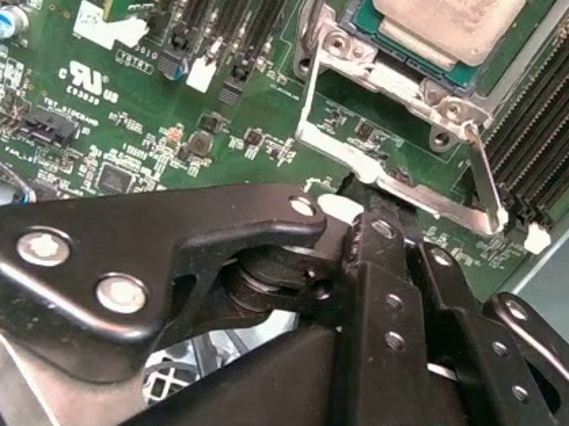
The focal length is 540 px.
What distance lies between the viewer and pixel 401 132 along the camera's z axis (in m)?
0.195

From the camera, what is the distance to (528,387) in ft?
0.275

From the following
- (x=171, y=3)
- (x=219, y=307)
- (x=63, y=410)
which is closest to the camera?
(x=63, y=410)

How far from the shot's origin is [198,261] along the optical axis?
93 millimetres

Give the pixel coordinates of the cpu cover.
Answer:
[410,182]

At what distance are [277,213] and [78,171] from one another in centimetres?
13.0

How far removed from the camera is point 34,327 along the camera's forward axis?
0.222 ft

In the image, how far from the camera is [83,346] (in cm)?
6.7

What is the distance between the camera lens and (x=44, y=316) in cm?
6.7

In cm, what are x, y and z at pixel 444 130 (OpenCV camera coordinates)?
(5.8, -2.9, 18.9)

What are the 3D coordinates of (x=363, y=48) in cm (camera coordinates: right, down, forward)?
(2.6, -5.4, 17.7)

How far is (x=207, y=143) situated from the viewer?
0.659 feet

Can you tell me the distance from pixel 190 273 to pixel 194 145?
0.377 feet

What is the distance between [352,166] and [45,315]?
0.353ft

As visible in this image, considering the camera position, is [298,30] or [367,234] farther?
[298,30]

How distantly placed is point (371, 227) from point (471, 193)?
9.6 cm

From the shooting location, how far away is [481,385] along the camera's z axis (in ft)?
0.266

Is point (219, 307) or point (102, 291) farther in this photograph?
point (219, 307)
